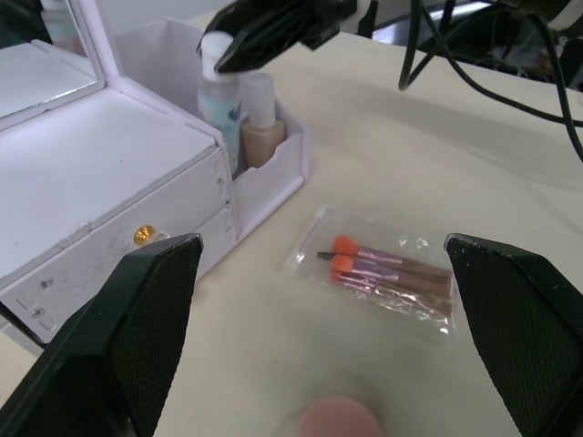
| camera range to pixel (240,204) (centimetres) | 31 |
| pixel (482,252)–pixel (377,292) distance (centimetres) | 23 |
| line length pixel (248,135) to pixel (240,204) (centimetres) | 8 |
